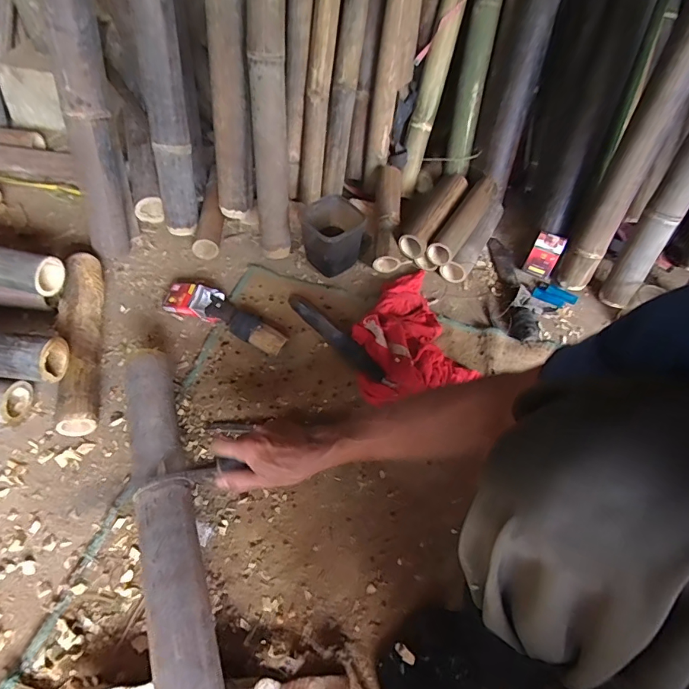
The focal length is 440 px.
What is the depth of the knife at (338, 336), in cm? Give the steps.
Edges: (295, 294), (387, 386)
Physical size across the line of sight: about 24.4 cm
Size in the image = sqrt((387 - 295)^2 + (386 - 294)^2) = 130 px
Depth = focal length * physical size / size in the image = 440 * 24.4 / 130 = 82.6 cm
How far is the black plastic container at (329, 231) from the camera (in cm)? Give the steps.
Edges: (334, 195), (334, 277)
Physical size across the line of sight: about 17.3 cm
Size in the image = 277 - 195 = 82 px
Depth = focal length * physical size / size in the image = 440 * 17.3 / 82 = 92.8 cm
